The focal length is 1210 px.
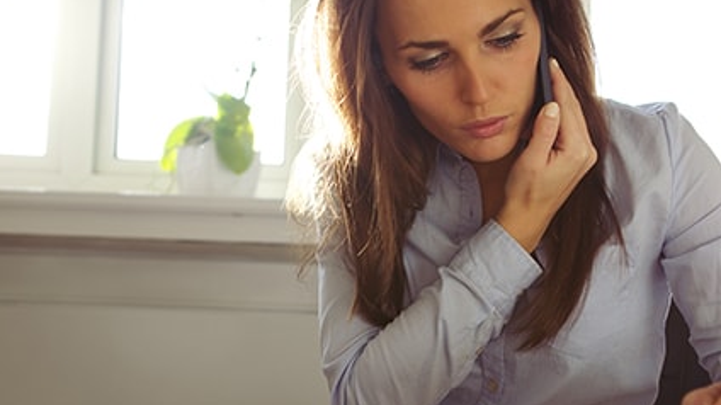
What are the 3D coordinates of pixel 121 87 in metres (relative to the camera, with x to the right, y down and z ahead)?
(-0.49, -0.23, 2.47)

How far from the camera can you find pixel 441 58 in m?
1.32

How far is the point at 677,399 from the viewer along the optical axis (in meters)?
1.37

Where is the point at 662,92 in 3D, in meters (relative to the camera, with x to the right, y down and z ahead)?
(0.62, -0.23, 2.47)

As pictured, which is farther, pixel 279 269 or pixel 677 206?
pixel 279 269

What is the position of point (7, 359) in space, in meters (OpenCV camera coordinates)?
(-0.66, 0.30, 2.29)

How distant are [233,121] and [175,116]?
0.35 m

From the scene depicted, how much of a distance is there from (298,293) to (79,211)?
1.43 ft

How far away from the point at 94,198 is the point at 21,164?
506 millimetres

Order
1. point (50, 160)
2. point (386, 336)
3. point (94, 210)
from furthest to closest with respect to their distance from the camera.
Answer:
point (50, 160), point (94, 210), point (386, 336)

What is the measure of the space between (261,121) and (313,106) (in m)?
0.92

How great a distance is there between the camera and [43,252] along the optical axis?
7.43 ft

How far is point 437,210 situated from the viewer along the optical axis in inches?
55.9

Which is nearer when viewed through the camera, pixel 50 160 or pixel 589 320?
pixel 589 320

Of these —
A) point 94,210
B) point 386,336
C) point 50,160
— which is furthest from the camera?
point 50,160

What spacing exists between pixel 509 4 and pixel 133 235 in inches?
37.8

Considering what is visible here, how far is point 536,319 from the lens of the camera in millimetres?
1291

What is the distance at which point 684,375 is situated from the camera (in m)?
1.35

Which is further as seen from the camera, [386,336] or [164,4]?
[164,4]

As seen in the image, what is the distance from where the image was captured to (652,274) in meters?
1.39

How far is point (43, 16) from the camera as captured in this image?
247 cm

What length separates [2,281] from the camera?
2283 mm

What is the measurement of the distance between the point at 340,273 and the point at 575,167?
0.94 ft
